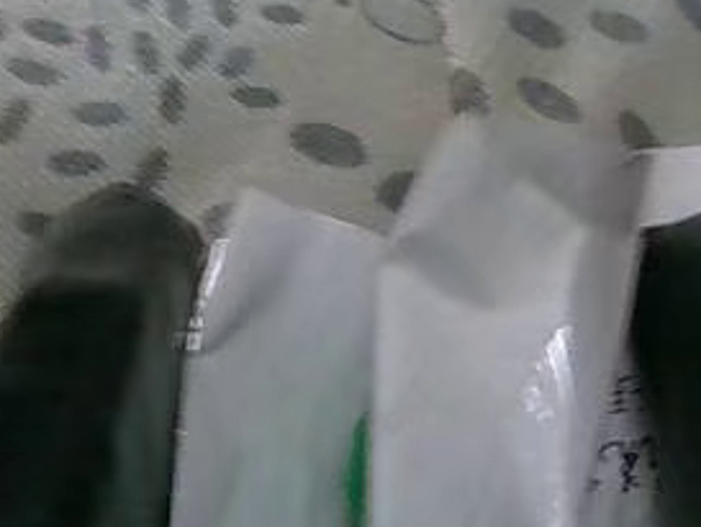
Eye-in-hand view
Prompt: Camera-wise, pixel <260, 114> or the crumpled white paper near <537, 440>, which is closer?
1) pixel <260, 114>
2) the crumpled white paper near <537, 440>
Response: 2

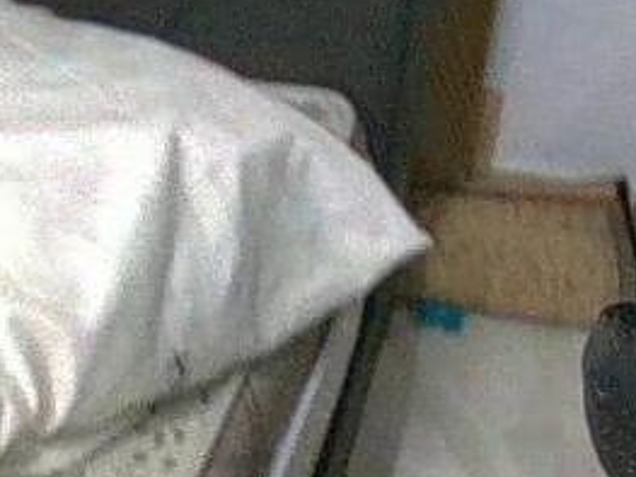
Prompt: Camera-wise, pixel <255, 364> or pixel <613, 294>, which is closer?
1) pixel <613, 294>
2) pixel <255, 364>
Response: 2

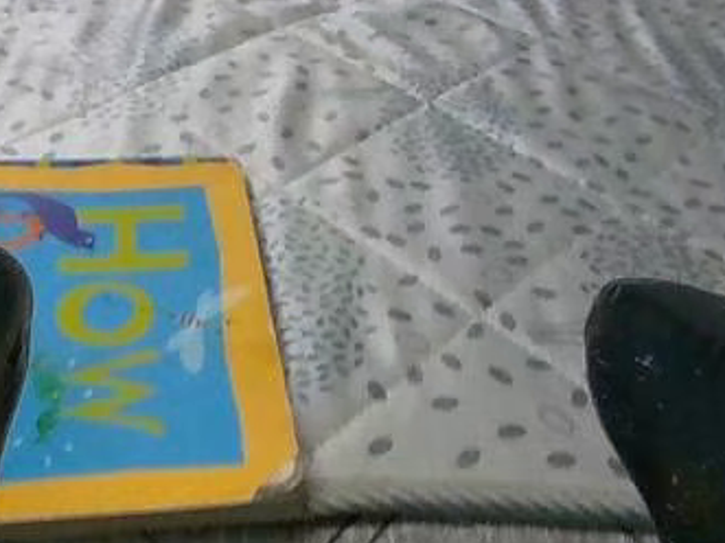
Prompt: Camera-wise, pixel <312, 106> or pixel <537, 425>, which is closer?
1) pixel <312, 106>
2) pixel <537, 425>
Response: 2

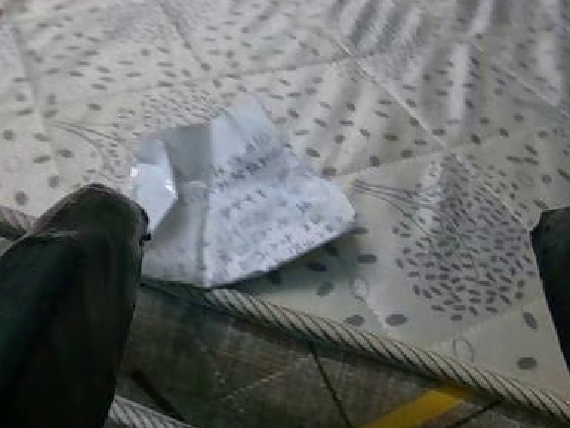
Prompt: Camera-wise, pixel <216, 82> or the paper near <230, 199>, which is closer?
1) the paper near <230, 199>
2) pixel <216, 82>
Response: 1

